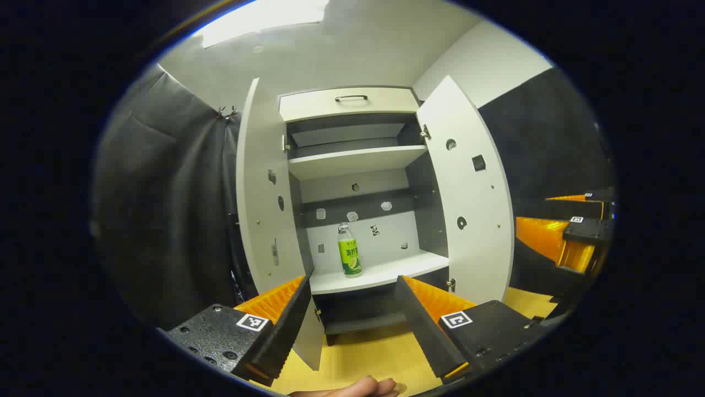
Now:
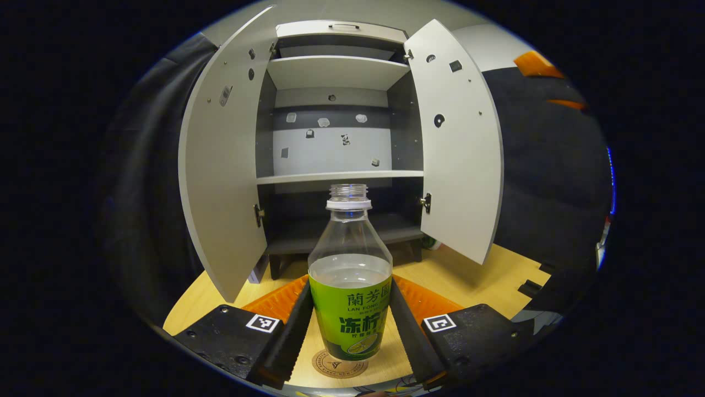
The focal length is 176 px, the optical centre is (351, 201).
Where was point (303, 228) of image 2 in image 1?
[349, 313]
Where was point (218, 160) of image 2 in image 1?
hidden
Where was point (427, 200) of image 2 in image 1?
[452, 283]
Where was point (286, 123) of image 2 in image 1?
[317, 220]
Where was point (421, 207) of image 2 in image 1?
[448, 287]
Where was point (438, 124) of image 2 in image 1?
[461, 227]
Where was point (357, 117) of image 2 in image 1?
[382, 205]
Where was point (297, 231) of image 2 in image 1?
[345, 317]
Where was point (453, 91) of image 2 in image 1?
[475, 193]
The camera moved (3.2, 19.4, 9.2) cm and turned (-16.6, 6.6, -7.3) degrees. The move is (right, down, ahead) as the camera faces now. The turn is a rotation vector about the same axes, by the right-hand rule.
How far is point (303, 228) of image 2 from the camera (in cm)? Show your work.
In image 1: (349, 313)
Lens distortion: too large to triangulate
Depth ≈ 54.5 cm
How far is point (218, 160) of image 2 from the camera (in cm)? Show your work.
In image 1: hidden, so can't triangulate
Depth ≈ 20.7 cm
